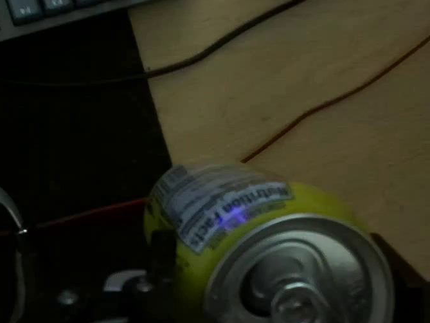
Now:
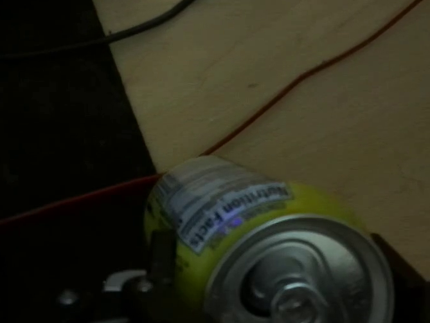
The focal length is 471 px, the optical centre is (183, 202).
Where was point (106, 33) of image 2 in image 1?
[145, 69]
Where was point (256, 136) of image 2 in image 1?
[265, 161]
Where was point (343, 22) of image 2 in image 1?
[344, 69]
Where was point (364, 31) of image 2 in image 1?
[361, 78]
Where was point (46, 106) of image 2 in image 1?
[90, 128]
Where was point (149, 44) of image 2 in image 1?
[180, 80]
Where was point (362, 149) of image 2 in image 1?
[354, 176]
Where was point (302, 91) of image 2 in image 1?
[306, 125]
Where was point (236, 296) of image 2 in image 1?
moved
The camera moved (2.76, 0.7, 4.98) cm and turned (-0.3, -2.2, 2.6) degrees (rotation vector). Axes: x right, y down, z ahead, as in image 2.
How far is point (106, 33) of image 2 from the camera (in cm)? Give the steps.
In image 1: (145, 69)
Lens distortion: small
Corrected for the turn = (145, 69) rotated by (0.3, 2.2, -2.6) degrees = (157, 68)
Parallax in x = 157 - 106 = 51 px
Pixels from centre = 157 - 183 = -26 px
Depth = (focal length * move right - pixels from centre * move ahead) / parallax = (471 * 2.76 - (-26) * 4.98) / 51 = (1299.96 - (-129.48)) / 51 = 1429.44 / 51 = 28.0 cm
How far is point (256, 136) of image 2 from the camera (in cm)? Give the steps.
In image 1: (265, 161)
Lens distortion: small
Corrected for the turn = (265, 161) rotated by (0.3, 2.2, -2.6) degrees = (282, 154)
Parallax in x = 282 - 256 = 26 px
Pixels from centre = 282 - 183 = 99 px
Depth = (focal length * move right - pixels from centre * move ahead) / parallax = (471 * 2.76 - 99 * 4.98) / 26 = (1299.96 - 493.02) / 26 = 806.94 / 26 = 31.0 cm
